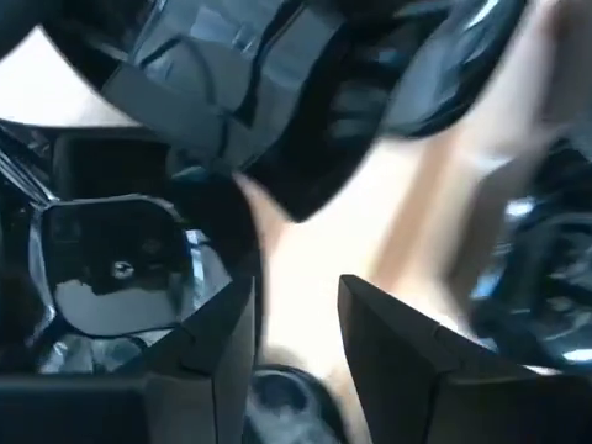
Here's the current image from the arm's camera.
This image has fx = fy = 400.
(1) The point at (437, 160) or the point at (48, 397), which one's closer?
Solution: The point at (48, 397).
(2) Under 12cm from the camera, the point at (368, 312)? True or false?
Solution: True.
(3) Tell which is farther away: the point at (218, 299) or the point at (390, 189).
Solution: The point at (390, 189).
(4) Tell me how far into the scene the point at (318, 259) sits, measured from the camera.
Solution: Roughly 15.9cm.
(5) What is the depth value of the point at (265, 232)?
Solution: Roughly 14.7cm.
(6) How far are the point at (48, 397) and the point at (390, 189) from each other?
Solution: Roughly 14.8cm.
